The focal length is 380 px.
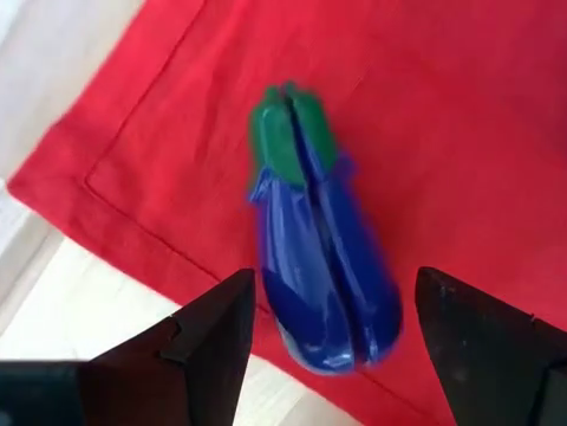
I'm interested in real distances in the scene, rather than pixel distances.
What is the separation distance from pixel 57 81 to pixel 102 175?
0.101 ft

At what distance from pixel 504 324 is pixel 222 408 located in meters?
0.06

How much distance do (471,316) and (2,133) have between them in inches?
5.33

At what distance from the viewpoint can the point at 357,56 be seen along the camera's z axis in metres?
0.11

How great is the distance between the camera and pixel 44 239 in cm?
11.8

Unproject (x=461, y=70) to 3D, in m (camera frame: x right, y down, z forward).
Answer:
(0.051, -0.041, 0.109)

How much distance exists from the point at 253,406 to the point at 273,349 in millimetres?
20

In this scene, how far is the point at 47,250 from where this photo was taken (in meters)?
0.12

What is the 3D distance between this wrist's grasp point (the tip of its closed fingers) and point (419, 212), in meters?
0.04

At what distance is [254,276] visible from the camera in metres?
0.11

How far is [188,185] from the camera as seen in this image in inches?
4.47

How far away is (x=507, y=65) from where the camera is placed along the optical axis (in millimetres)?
109

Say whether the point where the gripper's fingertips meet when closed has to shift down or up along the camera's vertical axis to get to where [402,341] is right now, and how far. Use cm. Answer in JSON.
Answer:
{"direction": "down", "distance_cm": 2.0}

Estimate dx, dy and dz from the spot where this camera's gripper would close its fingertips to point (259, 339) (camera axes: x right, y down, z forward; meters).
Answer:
(-0.020, 0.019, 0.011)

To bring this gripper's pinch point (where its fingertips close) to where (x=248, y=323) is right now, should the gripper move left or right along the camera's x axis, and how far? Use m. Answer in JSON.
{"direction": "left", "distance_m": 0.021}

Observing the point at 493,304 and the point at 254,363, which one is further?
the point at 254,363

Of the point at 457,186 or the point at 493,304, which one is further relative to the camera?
the point at 457,186

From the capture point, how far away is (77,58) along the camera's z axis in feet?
0.37

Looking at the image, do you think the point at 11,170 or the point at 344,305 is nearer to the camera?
the point at 344,305

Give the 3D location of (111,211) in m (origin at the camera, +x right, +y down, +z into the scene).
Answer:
(-0.051, 0.000, 0.115)

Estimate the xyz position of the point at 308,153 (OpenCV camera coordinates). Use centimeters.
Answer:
(0.6, -1.5, 9.6)

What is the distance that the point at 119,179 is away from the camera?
0.375 feet

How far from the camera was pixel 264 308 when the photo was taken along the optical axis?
11.9 centimetres

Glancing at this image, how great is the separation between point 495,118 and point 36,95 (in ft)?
0.45

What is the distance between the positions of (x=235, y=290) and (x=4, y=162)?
0.280ft
